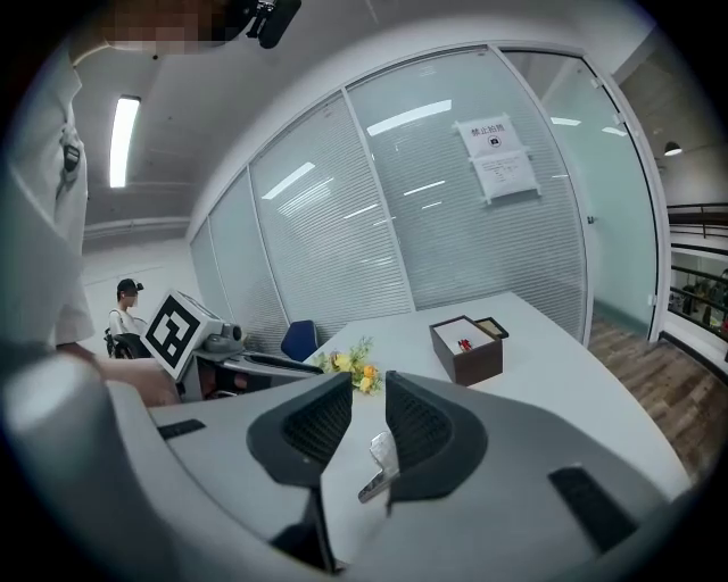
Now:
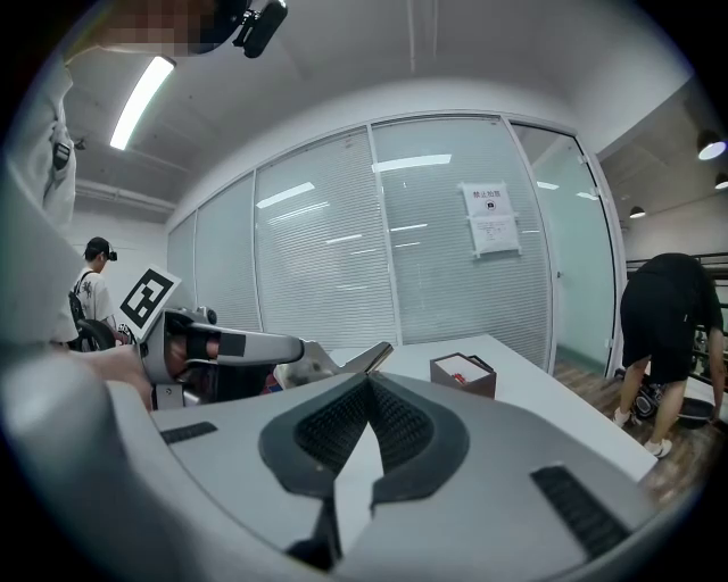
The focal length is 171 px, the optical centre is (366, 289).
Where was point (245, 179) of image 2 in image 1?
[241, 176]
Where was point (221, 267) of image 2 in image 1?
[240, 264]
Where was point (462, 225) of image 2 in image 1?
[465, 170]
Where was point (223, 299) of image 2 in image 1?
[248, 291]
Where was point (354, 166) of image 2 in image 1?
[337, 134]
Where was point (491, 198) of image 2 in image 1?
[494, 133]
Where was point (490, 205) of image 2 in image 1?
[494, 141]
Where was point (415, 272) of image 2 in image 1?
[420, 231]
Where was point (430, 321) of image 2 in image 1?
[443, 282]
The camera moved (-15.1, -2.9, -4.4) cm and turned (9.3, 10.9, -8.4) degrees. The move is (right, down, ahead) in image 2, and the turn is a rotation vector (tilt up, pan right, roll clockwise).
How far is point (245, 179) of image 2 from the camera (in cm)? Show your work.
Match in image 1: (241, 176)
Lens distortion: too large to triangulate
Depth ≈ 133.0 cm
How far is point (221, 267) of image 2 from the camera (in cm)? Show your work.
Match in image 1: (240, 264)
Lens distortion: too large to triangulate
Depth ≈ 139.7 cm
